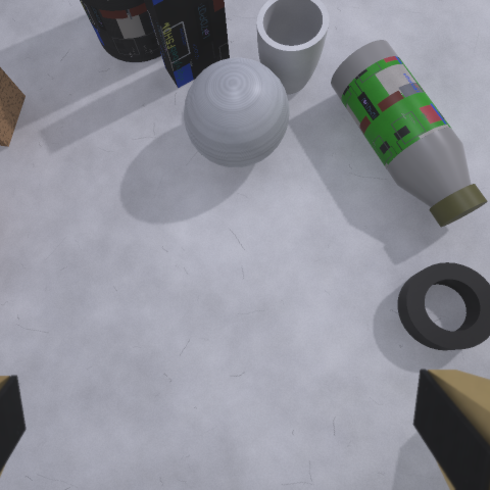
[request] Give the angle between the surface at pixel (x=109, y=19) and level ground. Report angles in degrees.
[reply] 90
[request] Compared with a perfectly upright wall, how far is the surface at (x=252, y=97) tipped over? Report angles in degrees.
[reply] 66
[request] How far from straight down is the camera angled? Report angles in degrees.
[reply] 15
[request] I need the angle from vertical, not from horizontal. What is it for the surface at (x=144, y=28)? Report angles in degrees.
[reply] 0
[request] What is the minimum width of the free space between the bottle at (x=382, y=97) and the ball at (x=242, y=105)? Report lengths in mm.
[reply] 40
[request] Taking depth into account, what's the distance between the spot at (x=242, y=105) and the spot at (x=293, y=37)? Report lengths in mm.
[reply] 102
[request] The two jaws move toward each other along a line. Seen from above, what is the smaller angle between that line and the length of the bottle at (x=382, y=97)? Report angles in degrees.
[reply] 65
